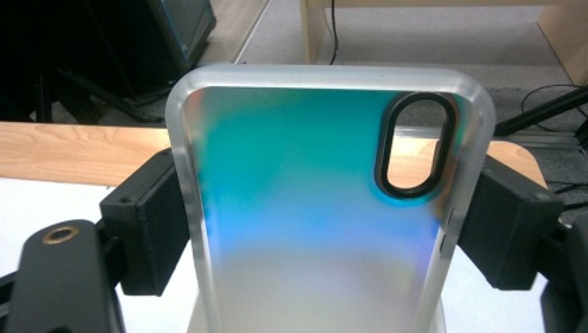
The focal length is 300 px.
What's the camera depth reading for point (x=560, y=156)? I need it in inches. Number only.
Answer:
44.3
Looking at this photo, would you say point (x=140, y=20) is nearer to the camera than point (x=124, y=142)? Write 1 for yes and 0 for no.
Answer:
0
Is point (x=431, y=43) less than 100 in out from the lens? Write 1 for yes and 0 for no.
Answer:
1
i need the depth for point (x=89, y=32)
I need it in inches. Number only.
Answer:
43.6
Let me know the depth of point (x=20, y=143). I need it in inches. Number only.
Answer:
15.2
